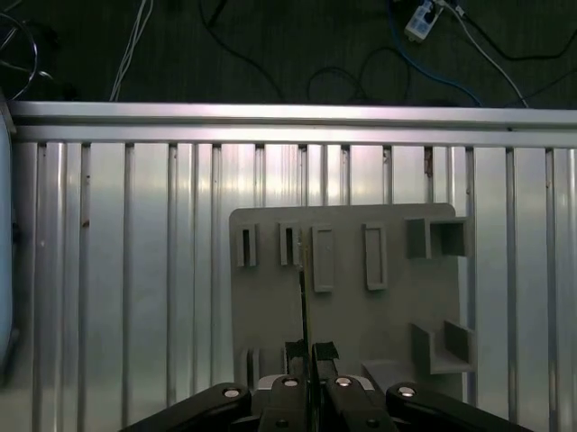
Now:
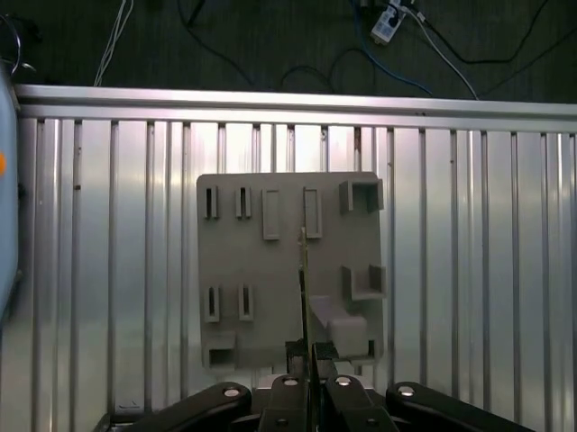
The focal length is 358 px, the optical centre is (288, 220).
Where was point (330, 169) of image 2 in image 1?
[395, 200]
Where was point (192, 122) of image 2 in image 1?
[223, 144]
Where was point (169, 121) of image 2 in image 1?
[195, 143]
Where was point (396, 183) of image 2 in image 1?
[476, 214]
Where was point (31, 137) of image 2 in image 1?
[30, 164]
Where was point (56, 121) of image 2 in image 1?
[60, 144]
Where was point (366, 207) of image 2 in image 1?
[440, 247]
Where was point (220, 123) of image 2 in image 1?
[257, 144]
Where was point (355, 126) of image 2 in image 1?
[426, 145]
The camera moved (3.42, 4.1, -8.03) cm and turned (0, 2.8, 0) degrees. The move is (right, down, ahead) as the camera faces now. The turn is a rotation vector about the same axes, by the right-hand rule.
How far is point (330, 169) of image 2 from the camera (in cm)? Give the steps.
In image 1: (395, 200)
Lens distortion: small
Corrected for the turn = (395, 200) rotated by (0, -2.8, 0) degrees = (376, 200)
Disparity in x = 376 - 330 = 46 px
Pixels from centre = 376 - 288 = 88 px
Depth = (focal length * move right - pixels from centre * move ahead) / disparity = (358 * 3.42 - 88 * (-8.03)) / 46 = (1224.36 - (-706.64)) / 46 = 1931 / 46 = 42.0 cm
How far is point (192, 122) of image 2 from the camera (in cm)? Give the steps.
In image 1: (223, 144)
Lens distortion: small
Corrected for the turn = (223, 144) rotated by (0, -2.8, 0) degrees = (205, 143)
Disparity in y = 143 - 122 = 21 px
Pixels from centre = 143 - 220 = -77 px
Depth = (focal length * move down - pixels from centre * move ahead) / disparity = (358 * 4.1 - (-77) * (-8.03)) / 21 = (1467.8 - 618.31) / 21 = 849.49 / 21 = 40.5 cm
